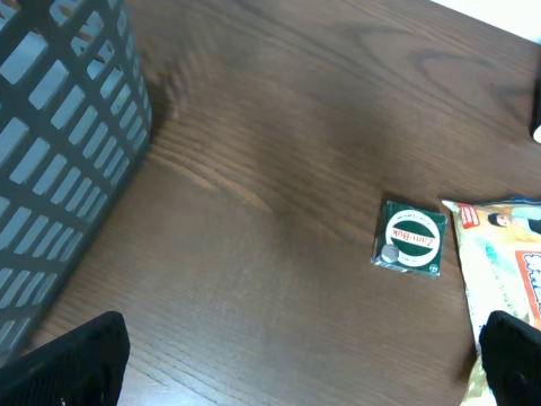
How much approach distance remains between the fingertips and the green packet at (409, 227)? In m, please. 0.242
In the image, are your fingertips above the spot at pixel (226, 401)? Yes
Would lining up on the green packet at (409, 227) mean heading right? Yes
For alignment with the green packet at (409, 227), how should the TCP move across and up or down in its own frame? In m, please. right 0.106, then down 0.107
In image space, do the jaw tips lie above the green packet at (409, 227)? No
